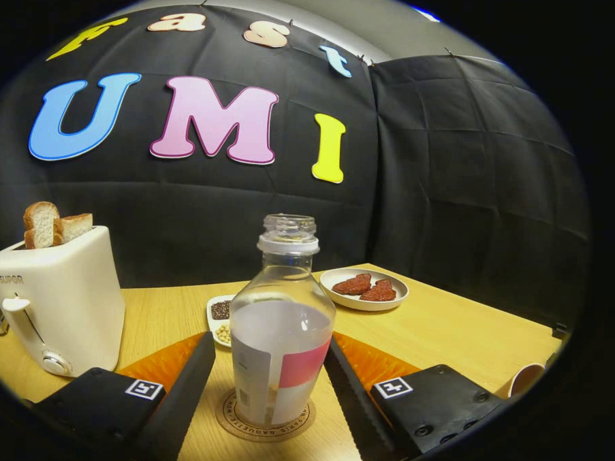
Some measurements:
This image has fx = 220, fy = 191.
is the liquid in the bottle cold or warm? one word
Unknown
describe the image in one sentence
A gripper's two jaws are on either side of an open clear bottle on a coaster, with a white toaster holding bread, a small divided dish and a plate of reddish-brown food around it, and colorful letters on a black backdrop behind.
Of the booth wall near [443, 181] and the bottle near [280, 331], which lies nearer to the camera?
The bottle.
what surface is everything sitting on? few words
a light wood-look table
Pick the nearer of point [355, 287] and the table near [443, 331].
The table near [443, 331].
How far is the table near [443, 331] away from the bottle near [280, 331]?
13.7 inches.
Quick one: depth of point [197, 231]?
20.1 inches.
